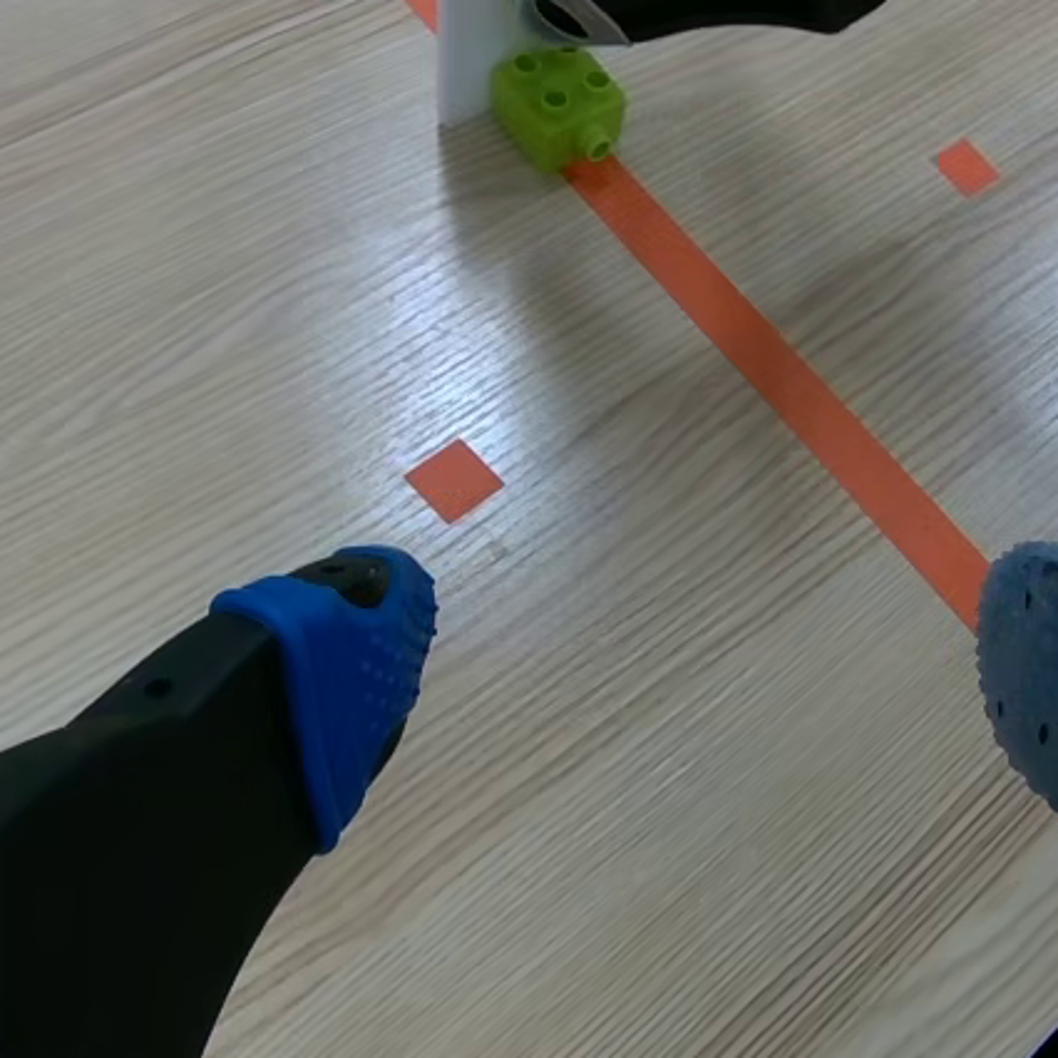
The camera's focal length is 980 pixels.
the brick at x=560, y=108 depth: 30.5 cm
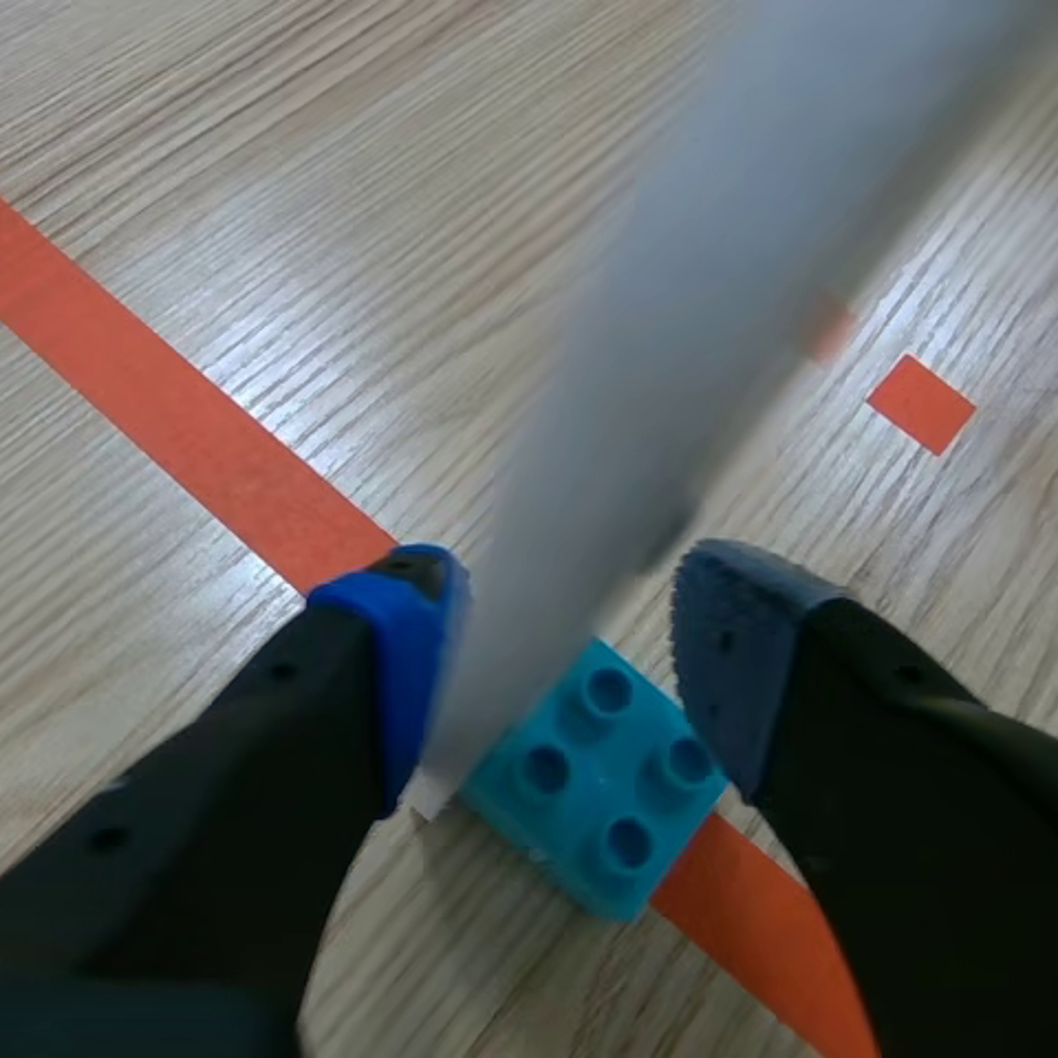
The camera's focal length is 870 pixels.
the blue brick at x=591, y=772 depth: 13.4 cm
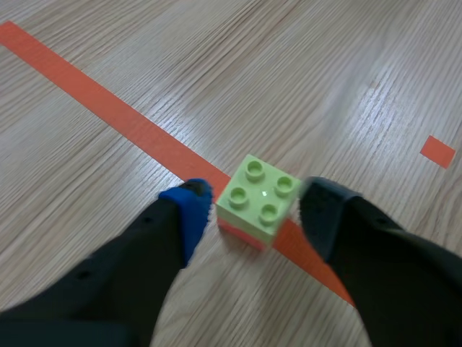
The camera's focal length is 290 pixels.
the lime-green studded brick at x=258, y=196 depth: 13.7 cm
